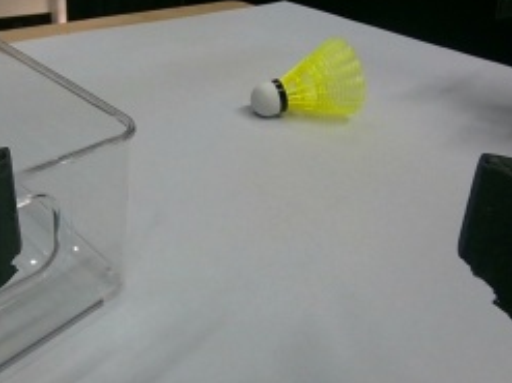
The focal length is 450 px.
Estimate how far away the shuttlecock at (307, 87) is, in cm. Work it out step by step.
Real span ≈ 5.5 cm
Edge pixels: (293, 66), (330, 121)
Span in the image = √((330 − 293)² + (121 − 66)²) = 66 px
Distance = focal length × real span / span in the image = 450 × 5.5 / 66 = 37.5 cm
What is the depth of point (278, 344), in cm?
18.0
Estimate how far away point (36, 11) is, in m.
1.876
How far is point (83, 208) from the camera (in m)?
0.150
